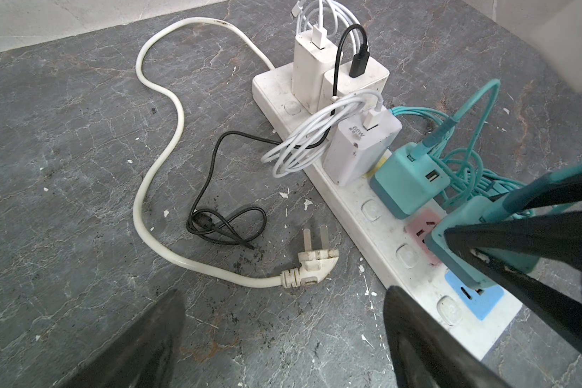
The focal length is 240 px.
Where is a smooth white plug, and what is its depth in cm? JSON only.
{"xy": [319, 261], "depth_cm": 18.7}
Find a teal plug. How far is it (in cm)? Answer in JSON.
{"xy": [409, 179], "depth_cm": 17.5}
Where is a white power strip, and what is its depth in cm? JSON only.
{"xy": [402, 268], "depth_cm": 18.5}
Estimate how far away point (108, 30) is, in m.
0.34
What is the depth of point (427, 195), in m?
0.17
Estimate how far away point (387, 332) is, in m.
0.09
